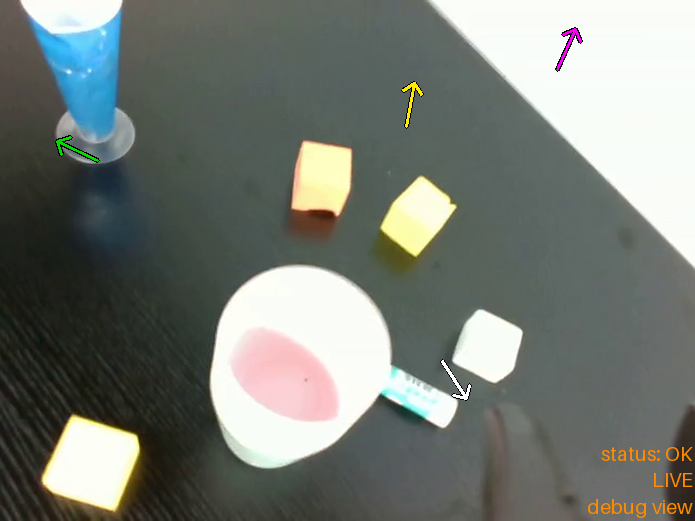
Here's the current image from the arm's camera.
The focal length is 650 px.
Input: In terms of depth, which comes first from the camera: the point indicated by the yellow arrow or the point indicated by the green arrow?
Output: the point indicated by the green arrow
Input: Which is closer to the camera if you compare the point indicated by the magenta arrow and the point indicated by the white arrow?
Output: the point indicated by the white arrow
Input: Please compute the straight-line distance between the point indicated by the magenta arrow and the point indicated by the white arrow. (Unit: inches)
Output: about 12.1 inches
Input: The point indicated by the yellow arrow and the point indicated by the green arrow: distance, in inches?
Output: about 11.5 inches
